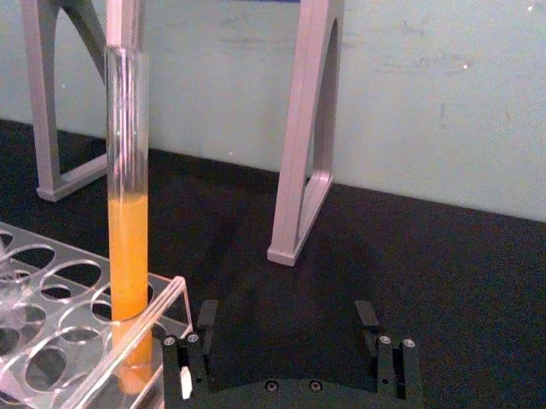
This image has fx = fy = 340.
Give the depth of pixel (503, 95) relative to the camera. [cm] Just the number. 33.4
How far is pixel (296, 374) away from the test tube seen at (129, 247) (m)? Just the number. 0.135
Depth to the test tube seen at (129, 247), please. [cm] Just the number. 16.0
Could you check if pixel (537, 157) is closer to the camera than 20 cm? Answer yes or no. no
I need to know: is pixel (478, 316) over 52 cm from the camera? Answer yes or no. no
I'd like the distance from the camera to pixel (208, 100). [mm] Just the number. 451
